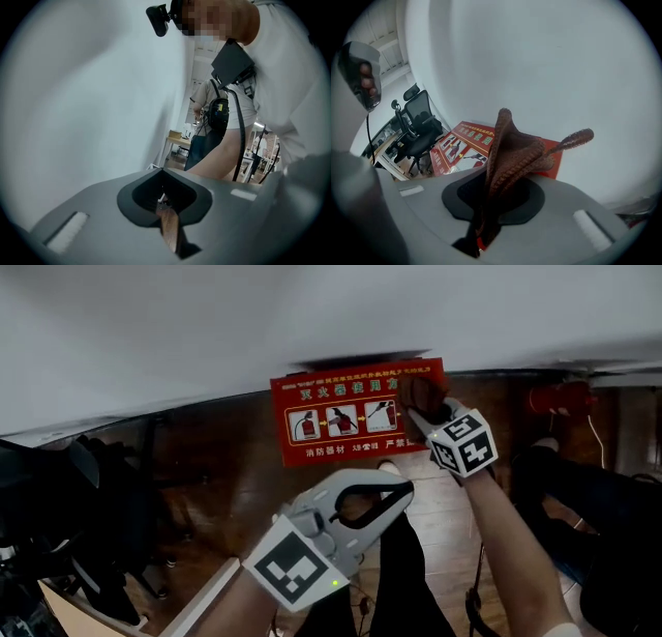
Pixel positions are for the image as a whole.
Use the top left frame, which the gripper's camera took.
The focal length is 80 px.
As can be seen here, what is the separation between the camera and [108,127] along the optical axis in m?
0.202

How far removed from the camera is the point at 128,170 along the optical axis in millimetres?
360

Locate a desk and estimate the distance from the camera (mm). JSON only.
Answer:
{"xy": [184, 142], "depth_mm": 1131}

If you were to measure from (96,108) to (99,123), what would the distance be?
42mm

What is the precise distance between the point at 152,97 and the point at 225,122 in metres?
0.556

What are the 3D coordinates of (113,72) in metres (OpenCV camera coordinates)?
(-0.141, -0.160, 0.155)

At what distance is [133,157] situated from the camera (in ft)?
1.264

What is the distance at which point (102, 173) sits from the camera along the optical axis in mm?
201

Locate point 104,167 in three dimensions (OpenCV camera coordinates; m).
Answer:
(-0.205, 0.116, 0.209)

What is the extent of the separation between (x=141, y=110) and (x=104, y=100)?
0.186m

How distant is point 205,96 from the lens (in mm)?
622

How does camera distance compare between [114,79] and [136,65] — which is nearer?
[114,79]

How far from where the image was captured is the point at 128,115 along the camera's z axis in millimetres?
275

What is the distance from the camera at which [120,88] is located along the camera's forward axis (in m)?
0.200

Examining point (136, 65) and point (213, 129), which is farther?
point (213, 129)

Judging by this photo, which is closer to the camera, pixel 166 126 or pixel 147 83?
pixel 147 83

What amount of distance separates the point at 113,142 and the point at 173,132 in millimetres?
1038

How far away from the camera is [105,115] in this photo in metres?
0.184
